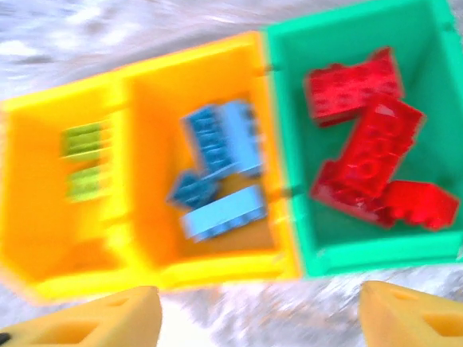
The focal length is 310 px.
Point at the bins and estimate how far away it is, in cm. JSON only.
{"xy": [274, 148], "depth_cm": 20.4}
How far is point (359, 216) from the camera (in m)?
0.233
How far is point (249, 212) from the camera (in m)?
0.244
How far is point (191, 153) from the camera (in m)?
0.298
